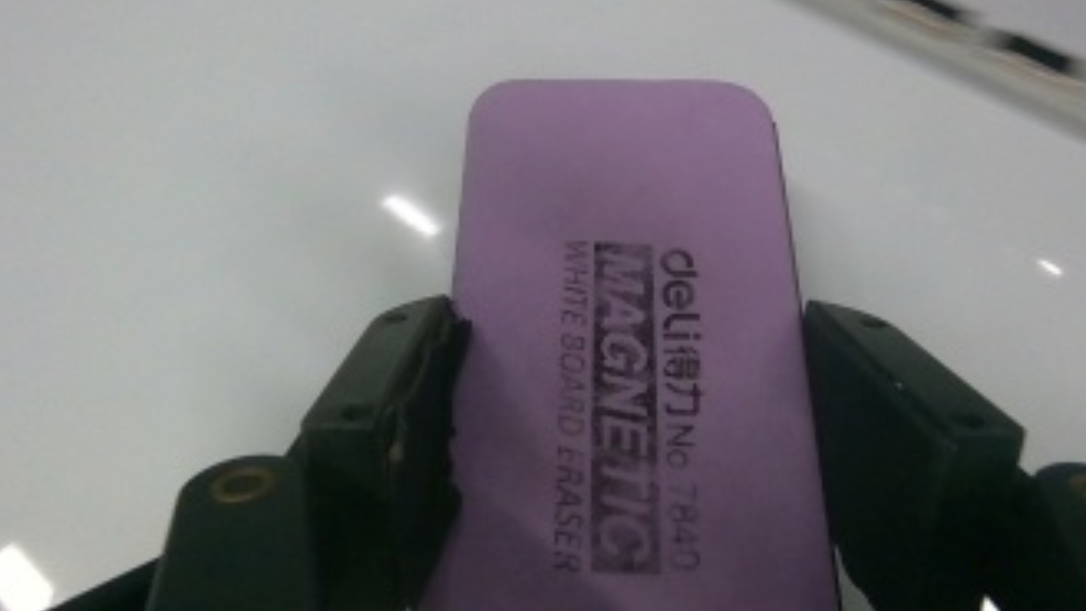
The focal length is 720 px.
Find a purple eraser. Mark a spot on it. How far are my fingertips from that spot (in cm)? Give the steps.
Where the fingertips would meet: pixel (610, 361), depth ≈ 11.2 cm
Purple eraser: pixel (628, 599), depth ≈ 7.5 cm
Forward = object depth - fingertip depth = 7.5 - 11.2 = -3.7 cm
Right of the fingertips ≈ -0.1 cm
Down from the fingertips ≈ 2.3 cm
Straight-line distance = √(forward² + right² + down²) = √((-3.7)² + (-0.1)² + 2.3²) = 4.4 cm
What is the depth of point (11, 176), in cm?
14.8
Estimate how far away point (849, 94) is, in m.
0.154
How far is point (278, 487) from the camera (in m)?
0.063
